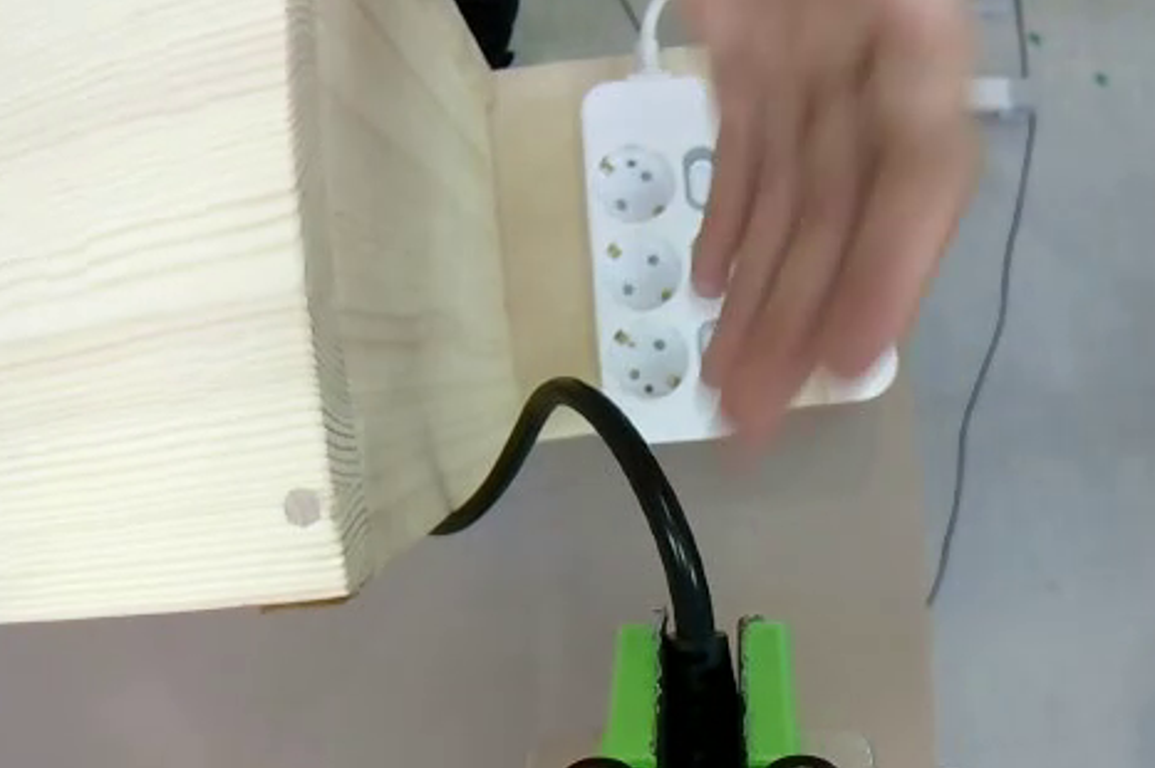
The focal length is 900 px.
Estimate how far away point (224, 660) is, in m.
0.51
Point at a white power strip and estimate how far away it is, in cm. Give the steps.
Pixel: (650, 125)
Edges: (646, 72), (661, 441)
Span in the image = √((661 − 646)² + (441 − 72)²) = 369 px
Actual span ≈ 17.9 cm
Distance from the camera = focal length × actual span / span in the image = 900 × 17.9 / 369 = 43.7 cm
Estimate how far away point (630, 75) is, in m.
0.43
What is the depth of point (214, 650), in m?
0.51
